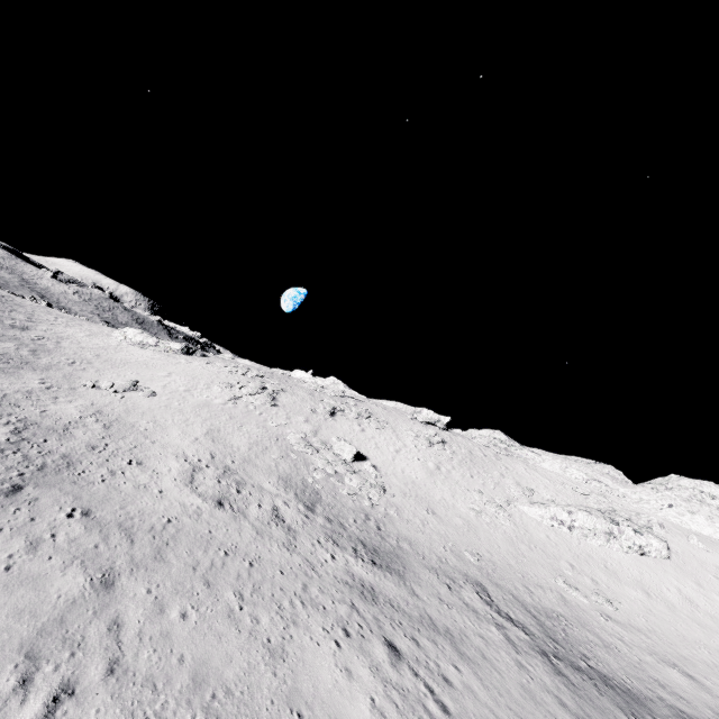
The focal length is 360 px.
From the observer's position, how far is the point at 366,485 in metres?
29.5

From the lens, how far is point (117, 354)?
144ft

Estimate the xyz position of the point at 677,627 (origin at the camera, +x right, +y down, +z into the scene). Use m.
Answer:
(21.18, 17.82, 23.91)

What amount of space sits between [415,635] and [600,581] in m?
21.0

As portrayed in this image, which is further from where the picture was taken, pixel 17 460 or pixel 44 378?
pixel 44 378

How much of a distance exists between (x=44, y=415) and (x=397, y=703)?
25508 mm

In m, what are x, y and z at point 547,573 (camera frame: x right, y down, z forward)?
(13.84, 15.74, 26.44)

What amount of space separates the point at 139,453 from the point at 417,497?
2160 cm

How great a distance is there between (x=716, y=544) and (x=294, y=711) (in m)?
45.7

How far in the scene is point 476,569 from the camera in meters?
23.9

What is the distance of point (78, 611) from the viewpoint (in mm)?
10359

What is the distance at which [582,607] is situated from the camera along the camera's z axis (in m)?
23.5

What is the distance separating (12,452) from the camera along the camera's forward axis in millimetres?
17188

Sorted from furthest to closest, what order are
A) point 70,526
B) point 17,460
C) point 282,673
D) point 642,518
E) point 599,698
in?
point 642,518 > point 17,460 > point 599,698 > point 70,526 > point 282,673

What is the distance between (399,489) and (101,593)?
23691 mm

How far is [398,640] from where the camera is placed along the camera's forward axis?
547 inches

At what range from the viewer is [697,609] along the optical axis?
2603 centimetres

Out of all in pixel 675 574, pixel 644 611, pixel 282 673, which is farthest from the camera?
pixel 675 574

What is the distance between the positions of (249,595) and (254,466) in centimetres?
1388

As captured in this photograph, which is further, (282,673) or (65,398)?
(65,398)

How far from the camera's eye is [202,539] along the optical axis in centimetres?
1582

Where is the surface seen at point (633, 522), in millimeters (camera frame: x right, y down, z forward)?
(27061, 16170, 35562)

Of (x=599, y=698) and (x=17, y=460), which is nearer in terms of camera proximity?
(x=599, y=698)
